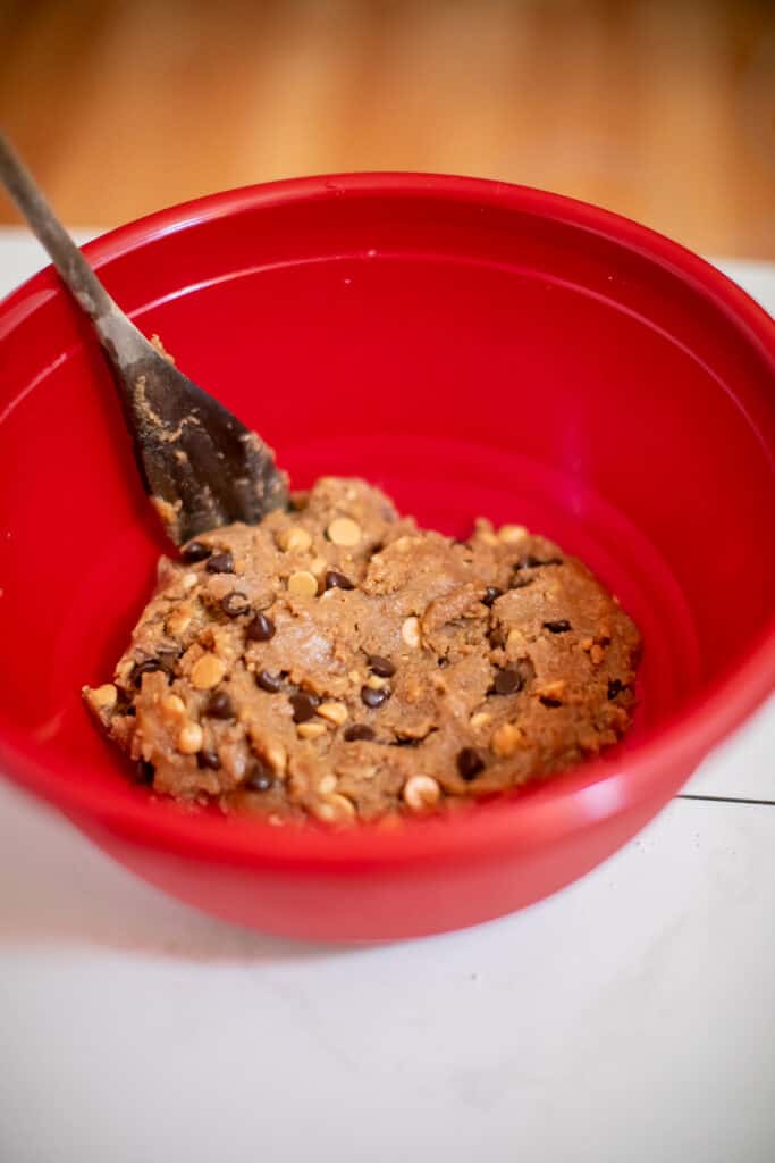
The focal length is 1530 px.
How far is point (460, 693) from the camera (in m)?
0.448
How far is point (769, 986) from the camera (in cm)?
42.0
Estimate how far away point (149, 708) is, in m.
0.442
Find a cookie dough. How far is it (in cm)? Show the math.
Pixel: (368, 663)
Edge pixels: (84, 691), (637, 649)
Apparent span = √((637 − 84)² + (691 − 649)²) = 555 px
Real span ≈ 16.5 cm
Depth = focal length × real span ÷ apparent span = 1530 × 16.5 ÷ 555 = 45.5 cm
